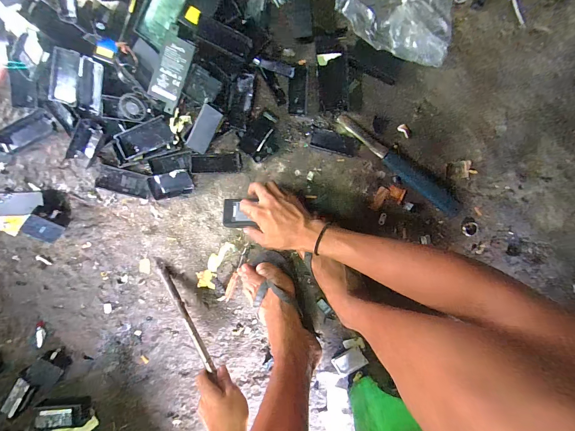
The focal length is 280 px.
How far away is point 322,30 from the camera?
51.1 cm

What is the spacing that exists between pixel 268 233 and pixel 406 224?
291 millimetres

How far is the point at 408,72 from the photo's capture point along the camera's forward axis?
514mm

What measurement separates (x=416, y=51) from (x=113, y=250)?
68.7 centimetres

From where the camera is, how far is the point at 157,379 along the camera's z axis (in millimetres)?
588

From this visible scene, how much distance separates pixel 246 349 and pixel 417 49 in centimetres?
66.2

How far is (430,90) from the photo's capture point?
0.54m

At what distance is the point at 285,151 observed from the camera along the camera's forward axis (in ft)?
1.76

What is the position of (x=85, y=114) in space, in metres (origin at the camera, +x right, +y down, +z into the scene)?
(-0.369, -0.185, 0.504)

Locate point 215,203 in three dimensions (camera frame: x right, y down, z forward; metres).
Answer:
(-0.142, -0.024, 0.547)

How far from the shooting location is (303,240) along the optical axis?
0.43 meters

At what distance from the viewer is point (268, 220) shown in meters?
0.43

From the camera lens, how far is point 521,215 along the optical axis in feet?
1.81

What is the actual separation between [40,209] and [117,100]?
246 millimetres

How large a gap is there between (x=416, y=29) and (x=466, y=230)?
1.260ft

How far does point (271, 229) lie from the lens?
1.432 ft

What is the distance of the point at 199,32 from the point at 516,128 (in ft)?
2.01

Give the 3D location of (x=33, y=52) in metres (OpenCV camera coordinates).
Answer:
(-0.440, -0.282, 0.477)
